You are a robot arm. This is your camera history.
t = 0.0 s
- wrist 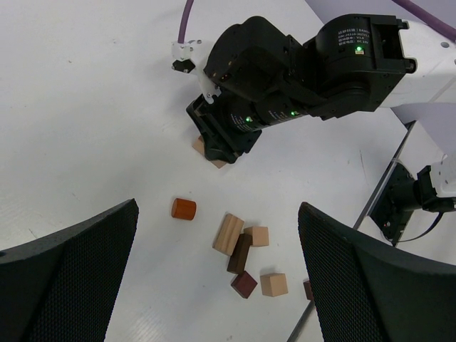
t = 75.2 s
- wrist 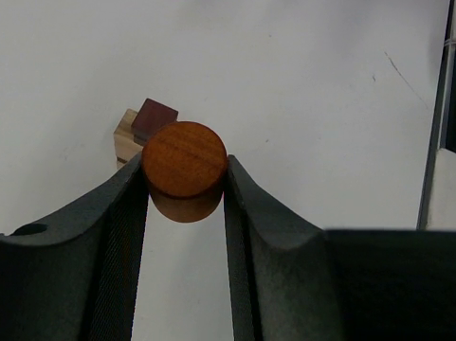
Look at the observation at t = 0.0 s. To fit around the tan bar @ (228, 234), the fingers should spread 3.4 centimeters.
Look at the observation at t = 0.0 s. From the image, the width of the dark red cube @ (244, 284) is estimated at 3.3 centimeters.
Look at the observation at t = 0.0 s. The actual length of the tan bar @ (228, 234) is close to 6.2 centimeters.
